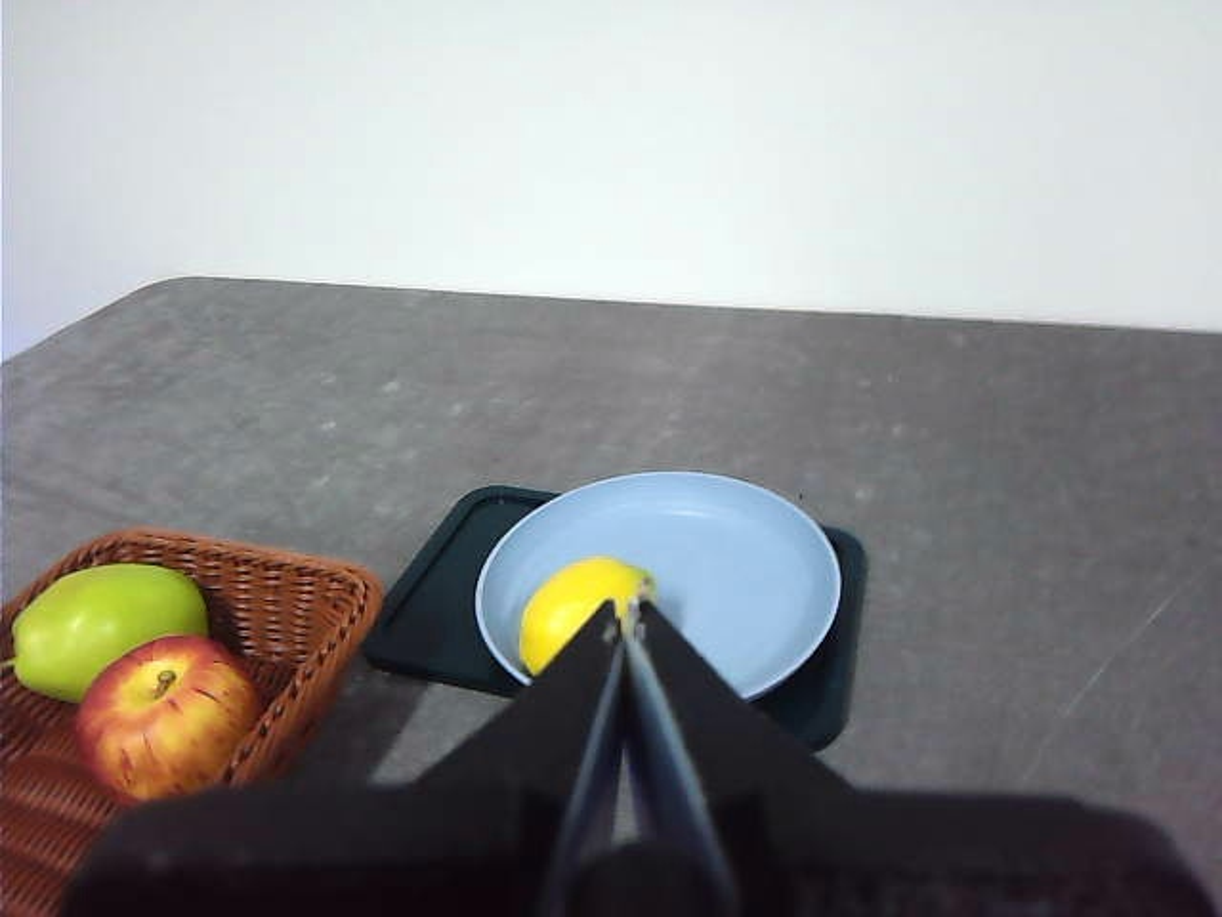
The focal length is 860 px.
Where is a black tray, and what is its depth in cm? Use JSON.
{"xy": [426, 635], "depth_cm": 48.4}
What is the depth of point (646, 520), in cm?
53.6
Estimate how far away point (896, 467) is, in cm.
58.8
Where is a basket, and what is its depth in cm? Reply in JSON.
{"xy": [294, 616], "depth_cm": 45.9}
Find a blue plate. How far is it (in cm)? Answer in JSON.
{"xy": [745, 568], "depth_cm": 50.0}
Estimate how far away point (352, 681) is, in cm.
46.7
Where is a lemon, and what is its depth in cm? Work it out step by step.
Position in the image: (579, 587)
Edge pixels: (520, 640), (633, 566)
Span in pixels = sqrt((633 - 520)^2 + (640 - 566)^2) = 135 px
Real span: about 6.7 cm
Depth = focal length * real span / span in pixels = 860 * 6.7 / 135 = 42.7 cm
